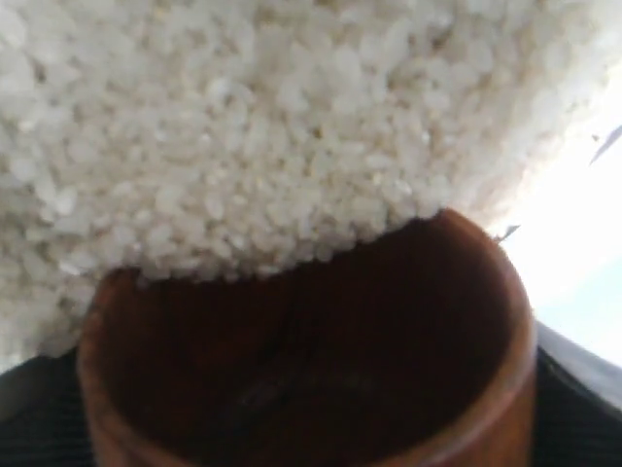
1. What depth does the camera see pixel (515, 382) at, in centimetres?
7.0 cm
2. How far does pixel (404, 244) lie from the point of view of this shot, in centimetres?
10.5 cm
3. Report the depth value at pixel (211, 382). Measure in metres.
0.109 m
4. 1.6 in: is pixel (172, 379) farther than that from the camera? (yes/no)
Yes
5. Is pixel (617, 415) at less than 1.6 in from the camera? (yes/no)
No
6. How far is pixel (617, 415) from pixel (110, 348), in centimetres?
7.9 cm
